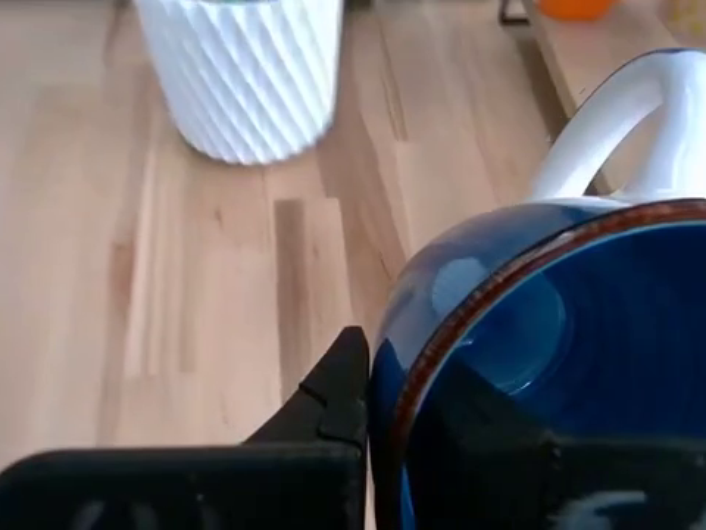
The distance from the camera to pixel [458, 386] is seventy-seven millimetres.
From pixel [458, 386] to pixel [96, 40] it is four hundred twenty-eight millimetres.
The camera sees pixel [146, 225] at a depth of three hundred five millimetres.
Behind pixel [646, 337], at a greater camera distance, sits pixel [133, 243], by one hundred seventy-two millimetres.
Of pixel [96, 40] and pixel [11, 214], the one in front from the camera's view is pixel [11, 214].
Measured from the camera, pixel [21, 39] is three hundred seventy-four millimetres away.
